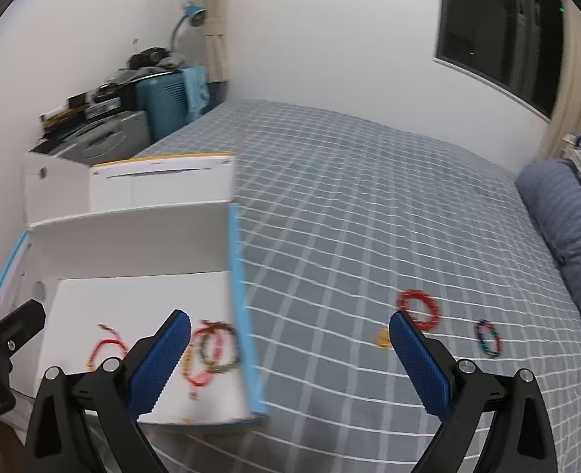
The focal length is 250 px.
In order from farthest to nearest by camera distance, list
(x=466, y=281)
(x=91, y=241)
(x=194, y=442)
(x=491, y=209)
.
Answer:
1. (x=491, y=209)
2. (x=466, y=281)
3. (x=91, y=241)
4. (x=194, y=442)

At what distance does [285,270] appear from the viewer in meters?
0.361

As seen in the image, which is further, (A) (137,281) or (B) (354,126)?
(B) (354,126)

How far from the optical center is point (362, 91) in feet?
3.054

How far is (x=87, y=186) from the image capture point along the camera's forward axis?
1.303 feet

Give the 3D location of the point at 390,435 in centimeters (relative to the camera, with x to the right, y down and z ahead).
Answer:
(10.8, 21.4, 18.6)

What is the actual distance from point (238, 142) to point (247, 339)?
757mm

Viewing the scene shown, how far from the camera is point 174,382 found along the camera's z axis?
216 millimetres

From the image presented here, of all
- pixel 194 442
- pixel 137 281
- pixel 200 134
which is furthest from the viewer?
pixel 200 134

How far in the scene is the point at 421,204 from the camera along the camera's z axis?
0.587 metres

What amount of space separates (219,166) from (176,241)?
243 mm

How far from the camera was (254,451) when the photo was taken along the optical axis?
0.560 feet

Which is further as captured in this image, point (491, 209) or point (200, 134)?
point (200, 134)

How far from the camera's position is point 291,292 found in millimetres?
330

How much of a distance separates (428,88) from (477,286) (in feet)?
2.957

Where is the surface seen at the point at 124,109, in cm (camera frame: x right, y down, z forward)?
(-65.3, -50.5, 71.6)

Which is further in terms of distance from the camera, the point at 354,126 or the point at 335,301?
the point at 354,126

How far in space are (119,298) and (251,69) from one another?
115.6cm

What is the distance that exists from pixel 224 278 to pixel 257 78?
3.554ft

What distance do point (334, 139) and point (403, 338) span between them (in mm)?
854

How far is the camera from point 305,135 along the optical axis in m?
0.852

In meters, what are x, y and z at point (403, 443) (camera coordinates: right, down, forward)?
(0.123, 0.223, 0.176)

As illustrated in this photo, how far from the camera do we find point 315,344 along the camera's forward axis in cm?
27.2
